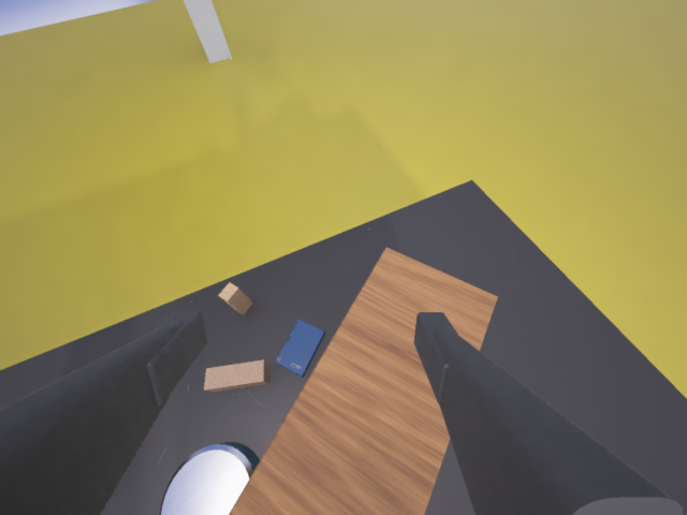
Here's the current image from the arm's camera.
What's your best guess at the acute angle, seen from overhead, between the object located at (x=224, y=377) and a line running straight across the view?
Around 8°
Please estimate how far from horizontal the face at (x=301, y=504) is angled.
Around 0°
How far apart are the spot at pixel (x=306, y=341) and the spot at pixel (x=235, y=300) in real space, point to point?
Around 97mm
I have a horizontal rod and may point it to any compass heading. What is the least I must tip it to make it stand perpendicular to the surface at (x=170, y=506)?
Around 90°
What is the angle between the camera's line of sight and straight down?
Around 30°
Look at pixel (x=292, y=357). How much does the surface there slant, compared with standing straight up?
Around 90°
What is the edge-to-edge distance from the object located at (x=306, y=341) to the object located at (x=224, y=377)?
Around 7mm
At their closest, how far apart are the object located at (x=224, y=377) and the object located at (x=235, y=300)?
Around 65mm
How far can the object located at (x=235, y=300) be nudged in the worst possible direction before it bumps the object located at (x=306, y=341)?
Around 69mm
